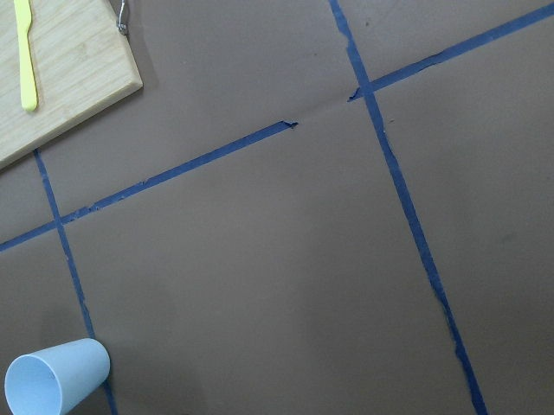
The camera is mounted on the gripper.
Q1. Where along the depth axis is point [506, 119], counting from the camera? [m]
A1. 0.344 m

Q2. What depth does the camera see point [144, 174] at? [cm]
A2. 45.4 cm

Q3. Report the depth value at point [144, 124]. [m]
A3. 0.452 m

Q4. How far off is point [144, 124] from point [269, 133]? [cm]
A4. 15.0 cm

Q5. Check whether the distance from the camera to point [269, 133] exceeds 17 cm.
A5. yes

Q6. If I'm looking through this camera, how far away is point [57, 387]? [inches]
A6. 18.0 in

